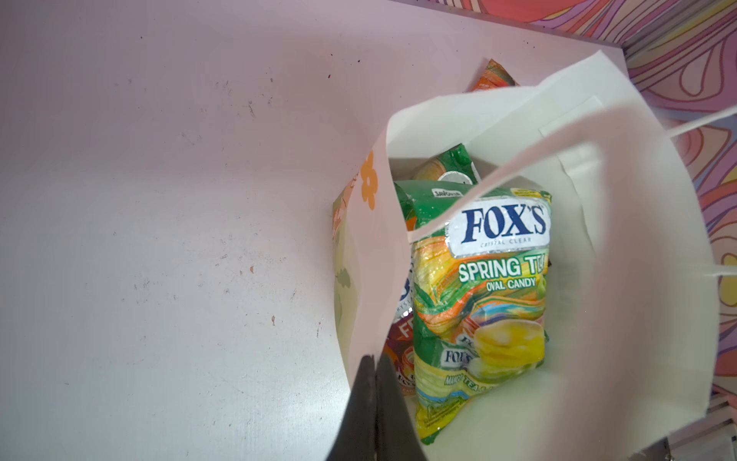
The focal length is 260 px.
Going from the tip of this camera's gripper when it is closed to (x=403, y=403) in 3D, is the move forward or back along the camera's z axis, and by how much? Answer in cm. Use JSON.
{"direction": "back", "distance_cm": 2.3}

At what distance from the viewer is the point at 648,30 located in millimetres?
588

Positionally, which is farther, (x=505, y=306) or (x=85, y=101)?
(x=85, y=101)

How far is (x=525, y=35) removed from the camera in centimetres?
52.0

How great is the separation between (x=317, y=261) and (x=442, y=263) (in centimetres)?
21.5

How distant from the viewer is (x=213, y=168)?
1.067 ft

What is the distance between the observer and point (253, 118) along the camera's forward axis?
1.144ft

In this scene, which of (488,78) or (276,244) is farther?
(488,78)

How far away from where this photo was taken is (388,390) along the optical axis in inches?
2.97

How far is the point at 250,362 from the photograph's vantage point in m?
0.30

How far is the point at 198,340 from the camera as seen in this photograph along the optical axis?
11.54 inches

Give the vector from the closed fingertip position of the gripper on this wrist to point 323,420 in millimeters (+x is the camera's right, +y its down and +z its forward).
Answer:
(-57, 171, 220)

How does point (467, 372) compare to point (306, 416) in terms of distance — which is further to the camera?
point (306, 416)

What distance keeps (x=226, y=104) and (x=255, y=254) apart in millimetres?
192

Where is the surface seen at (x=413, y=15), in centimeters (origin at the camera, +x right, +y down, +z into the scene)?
(7.5, -34.6, 45.2)

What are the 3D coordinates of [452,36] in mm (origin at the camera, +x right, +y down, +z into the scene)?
(148, -322, 468)

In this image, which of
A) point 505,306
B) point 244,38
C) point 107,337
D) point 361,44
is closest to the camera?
point 505,306

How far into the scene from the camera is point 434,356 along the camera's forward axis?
6.50 inches

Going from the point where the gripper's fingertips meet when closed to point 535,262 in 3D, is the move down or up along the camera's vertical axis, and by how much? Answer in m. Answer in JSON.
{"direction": "up", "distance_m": 0.028}

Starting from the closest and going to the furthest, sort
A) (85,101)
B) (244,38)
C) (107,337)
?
(107,337) < (85,101) < (244,38)

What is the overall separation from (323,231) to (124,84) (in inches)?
11.48

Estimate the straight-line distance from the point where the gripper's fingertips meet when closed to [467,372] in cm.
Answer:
10.8

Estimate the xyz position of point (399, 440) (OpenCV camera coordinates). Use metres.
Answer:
(0.007, 0.047, 0.060)

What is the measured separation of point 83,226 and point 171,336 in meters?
0.15

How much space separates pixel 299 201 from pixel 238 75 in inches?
7.21

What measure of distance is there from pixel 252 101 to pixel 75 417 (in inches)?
14.76

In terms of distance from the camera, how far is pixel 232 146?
13.21 inches
